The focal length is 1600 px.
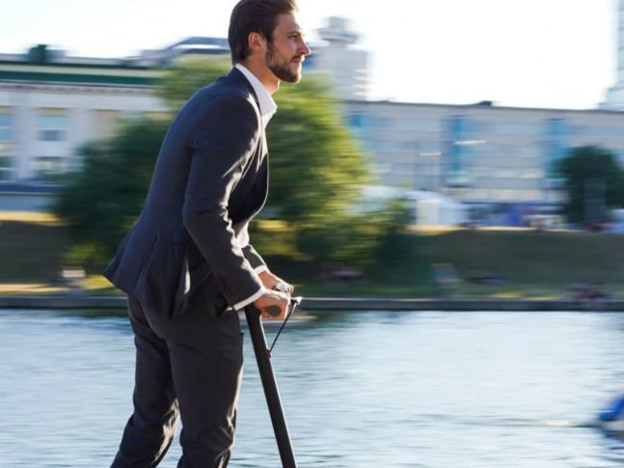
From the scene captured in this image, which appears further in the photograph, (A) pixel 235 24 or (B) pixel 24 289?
(B) pixel 24 289

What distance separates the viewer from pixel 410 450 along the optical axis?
9.86 m

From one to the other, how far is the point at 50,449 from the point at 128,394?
4.20 m

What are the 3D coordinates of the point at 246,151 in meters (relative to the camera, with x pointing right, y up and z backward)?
(-0.17, 0.21, -4.16)

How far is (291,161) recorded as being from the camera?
4622 cm

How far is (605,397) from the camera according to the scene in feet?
47.5

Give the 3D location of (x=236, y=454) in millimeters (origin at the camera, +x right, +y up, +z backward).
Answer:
(-437, -1276, -9277)

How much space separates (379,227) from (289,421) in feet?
118

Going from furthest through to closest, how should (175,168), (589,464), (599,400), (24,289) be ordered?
(24,289)
(599,400)
(589,464)
(175,168)

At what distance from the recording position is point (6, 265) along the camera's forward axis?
47.5 meters

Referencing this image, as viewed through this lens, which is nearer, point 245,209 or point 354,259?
point 245,209

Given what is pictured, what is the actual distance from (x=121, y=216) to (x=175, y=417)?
135 ft

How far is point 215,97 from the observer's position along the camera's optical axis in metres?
4.17

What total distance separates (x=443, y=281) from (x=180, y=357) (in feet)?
136

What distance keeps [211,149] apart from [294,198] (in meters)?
42.1

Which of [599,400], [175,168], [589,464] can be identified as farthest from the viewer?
[599,400]

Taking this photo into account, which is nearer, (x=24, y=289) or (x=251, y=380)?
(x=251, y=380)

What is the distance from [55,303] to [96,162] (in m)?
10.9

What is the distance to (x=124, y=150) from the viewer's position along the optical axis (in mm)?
46031

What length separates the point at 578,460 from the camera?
9.57 metres

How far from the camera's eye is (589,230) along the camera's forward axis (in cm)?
6070

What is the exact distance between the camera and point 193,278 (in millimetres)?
4258

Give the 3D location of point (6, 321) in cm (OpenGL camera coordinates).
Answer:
(-558, -160, -2911)
